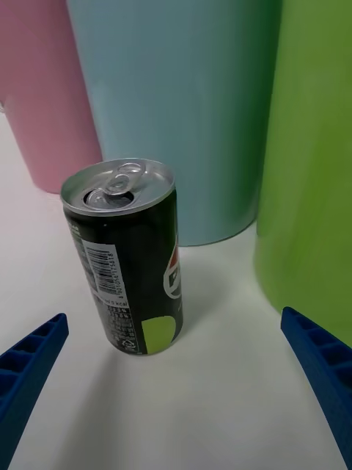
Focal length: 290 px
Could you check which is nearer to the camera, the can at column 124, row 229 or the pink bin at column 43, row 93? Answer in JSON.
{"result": "can"}
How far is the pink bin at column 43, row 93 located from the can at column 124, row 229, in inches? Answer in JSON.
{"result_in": 8.9}
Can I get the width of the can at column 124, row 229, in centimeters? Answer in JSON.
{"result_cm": 4.6}
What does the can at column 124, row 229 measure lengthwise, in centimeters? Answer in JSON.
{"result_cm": 11.1}
